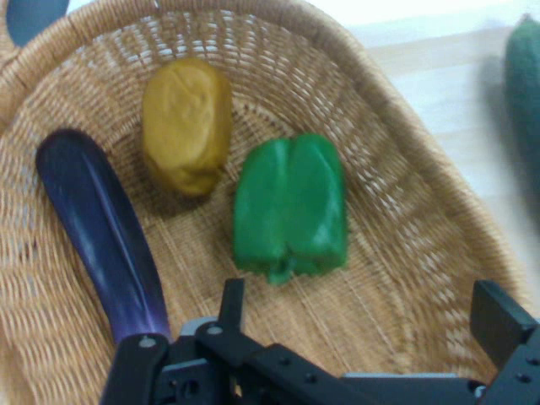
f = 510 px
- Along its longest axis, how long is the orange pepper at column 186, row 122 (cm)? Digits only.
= 8.4
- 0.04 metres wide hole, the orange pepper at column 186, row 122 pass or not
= No.
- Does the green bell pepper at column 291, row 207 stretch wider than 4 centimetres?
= Yes.
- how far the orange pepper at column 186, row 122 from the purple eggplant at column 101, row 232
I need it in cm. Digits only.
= 8.5
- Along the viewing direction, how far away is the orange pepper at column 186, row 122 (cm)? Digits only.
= 30.0
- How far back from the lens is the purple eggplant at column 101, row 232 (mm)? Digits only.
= 312
